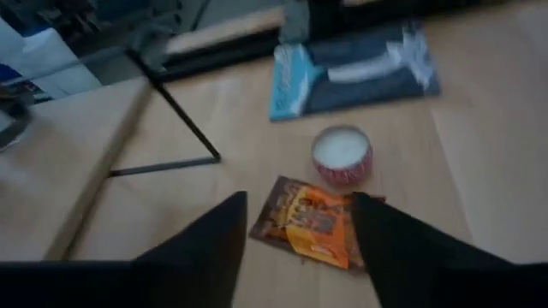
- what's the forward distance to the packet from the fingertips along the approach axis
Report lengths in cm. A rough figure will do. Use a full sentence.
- In the gripper's forward direction, the gap from the tips to the packet measures 13 cm.
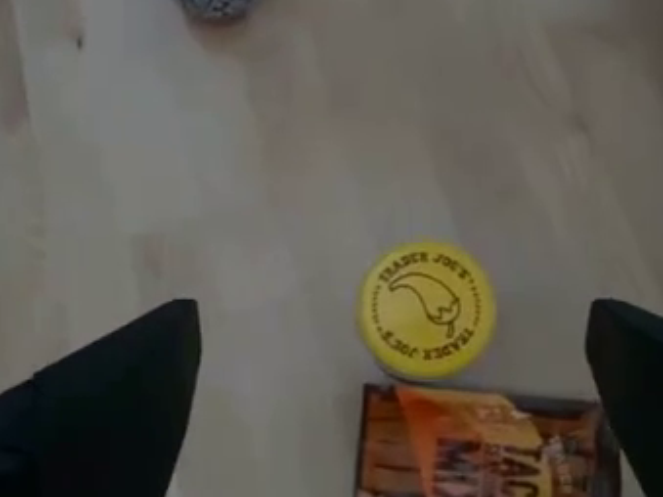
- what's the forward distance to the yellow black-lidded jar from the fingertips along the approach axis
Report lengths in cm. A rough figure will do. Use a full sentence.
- In the gripper's forward direction, the gap from the tips to the yellow black-lidded jar measures 10 cm.
